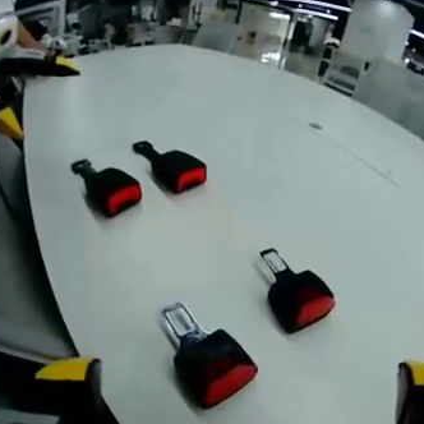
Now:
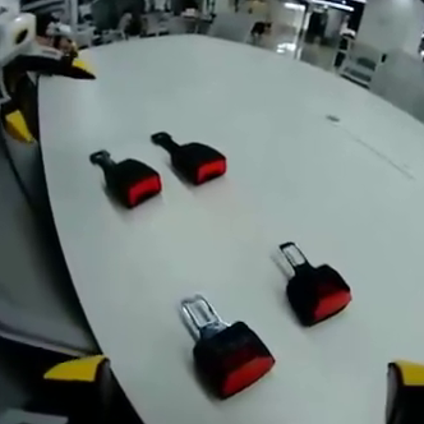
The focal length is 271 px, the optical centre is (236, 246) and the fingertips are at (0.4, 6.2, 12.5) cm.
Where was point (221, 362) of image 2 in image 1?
[202, 370]
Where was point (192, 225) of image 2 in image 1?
[172, 233]
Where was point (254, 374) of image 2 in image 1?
[237, 383]
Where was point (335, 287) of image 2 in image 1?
[318, 293]
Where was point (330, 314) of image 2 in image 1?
[313, 320]
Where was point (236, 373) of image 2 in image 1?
[218, 382]
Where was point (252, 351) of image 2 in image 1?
[233, 360]
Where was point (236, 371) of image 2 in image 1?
[218, 380]
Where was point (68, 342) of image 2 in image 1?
[48, 353]
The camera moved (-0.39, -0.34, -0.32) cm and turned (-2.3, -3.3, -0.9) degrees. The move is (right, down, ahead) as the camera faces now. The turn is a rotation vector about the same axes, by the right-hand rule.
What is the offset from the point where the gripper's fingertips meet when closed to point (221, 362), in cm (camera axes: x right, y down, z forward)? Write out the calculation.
In image 1: (202, 370)
Lens distortion: too large to triangulate
Estimated depth ~ 17.9 cm
Right of the camera ~ -1.1 cm
Down from the camera ~ 8.1 cm
From the fingertips = (right, down, depth) - fingertips = (-1.1, 8.1, 17.9) - (0.4, 6.2, 12.5) = (-1.5, 1.9, 5.4) cm
Between the fingers? no
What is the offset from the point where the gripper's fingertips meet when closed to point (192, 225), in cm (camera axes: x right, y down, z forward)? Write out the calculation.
In image 1: (172, 233)
Lens distortion: small
Corrected for the turn = (172, 233) rotated by (2.3, 3.3, 0.9) degrees = (188, 221)
Disparity in x = 188 - 192 = -4 px, too small to triangulate
Estimated depth ~ 29.2 cm
Right of the camera ~ -4.9 cm
Down from the camera ~ -2.3 cm
From the fingertips = (right, down, depth) - fingertips = (-4.9, -2.3, 29.2) - (0.4, 6.2, 12.5) = (-5.3, -8.5, 16.7) cm
Between the fingers? no
